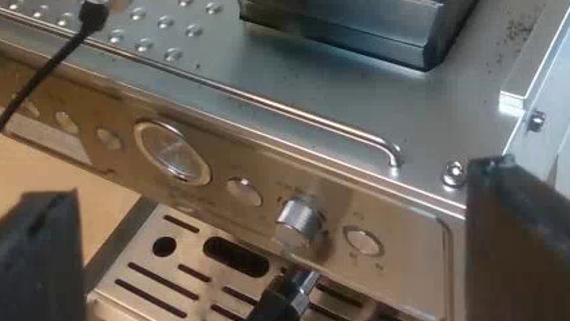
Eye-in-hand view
Query: Judging by the image, how wide do you think the knob near (x=299, y=222) is? Use centimeters.
Result: The real width of the knob near (x=299, y=222) is roughly 1.9 cm.
Query: Estimate how far from the lens the knob near (x=299, y=222) is. Use centimeters.
Result: The camera is separated from the knob near (x=299, y=222) by 36.5 cm.
Query: Using depth, how far is the bean hopper near (x=369, y=10) from the knob near (x=299, y=222)? Use centimeters.
Result: Measured in 3D, the distance from the bean hopper near (x=369, y=10) to the knob near (x=299, y=222) is 10.1 cm.
Query: Checking: how far is the bean hopper near (x=369, y=10) from my camera right now? Use centimeters.
Result: The z-distance from the camera to the bean hopper near (x=369, y=10) is 34.0 cm.
